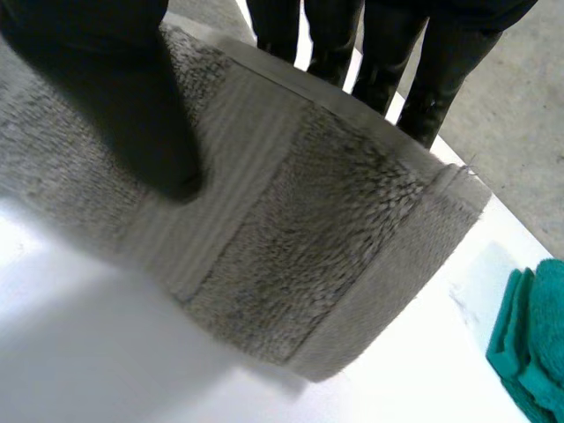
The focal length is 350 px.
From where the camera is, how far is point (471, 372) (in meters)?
0.252

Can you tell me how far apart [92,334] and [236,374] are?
0.064 m

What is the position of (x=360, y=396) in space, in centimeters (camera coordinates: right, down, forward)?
(4.4, 10.2, 18.7)

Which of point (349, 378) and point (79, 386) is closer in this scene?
point (79, 386)

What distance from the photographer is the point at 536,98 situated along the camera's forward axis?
53.4 cm

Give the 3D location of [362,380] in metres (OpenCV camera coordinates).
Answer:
(0.047, 0.097, 0.194)

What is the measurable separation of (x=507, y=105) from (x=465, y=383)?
1.619 ft

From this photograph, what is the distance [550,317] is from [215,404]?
26.8 centimetres

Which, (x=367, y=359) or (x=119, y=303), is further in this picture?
(x=367, y=359)

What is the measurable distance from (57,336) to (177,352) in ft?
0.151

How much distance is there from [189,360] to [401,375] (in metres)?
0.136

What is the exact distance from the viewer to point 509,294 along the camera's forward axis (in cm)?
35.8

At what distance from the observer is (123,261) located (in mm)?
154

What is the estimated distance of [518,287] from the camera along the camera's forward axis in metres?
0.367

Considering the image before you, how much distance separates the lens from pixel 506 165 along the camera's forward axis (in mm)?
581

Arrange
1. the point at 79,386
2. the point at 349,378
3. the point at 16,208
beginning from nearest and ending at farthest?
1. the point at 79,386
2. the point at 16,208
3. the point at 349,378

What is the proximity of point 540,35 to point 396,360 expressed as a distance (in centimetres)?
55.9

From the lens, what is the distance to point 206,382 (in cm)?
14.8

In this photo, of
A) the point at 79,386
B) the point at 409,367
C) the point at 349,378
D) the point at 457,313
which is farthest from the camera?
the point at 457,313

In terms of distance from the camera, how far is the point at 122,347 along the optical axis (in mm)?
139

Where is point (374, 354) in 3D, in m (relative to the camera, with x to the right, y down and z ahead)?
(0.058, 0.089, 0.210)

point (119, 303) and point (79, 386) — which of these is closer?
point (79, 386)

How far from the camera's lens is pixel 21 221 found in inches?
5.68
